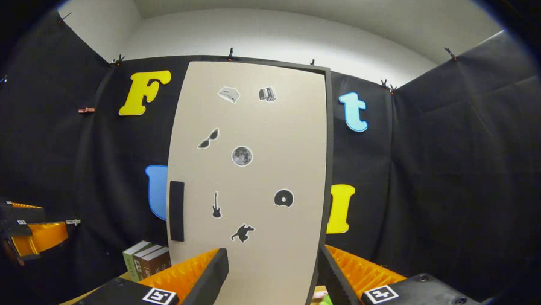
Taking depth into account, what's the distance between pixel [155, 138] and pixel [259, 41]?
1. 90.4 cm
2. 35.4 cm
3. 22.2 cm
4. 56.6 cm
1
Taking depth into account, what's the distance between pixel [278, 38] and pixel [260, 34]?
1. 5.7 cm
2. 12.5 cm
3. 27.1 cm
2
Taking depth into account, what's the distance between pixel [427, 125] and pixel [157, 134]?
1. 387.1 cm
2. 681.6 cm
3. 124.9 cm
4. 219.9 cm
3
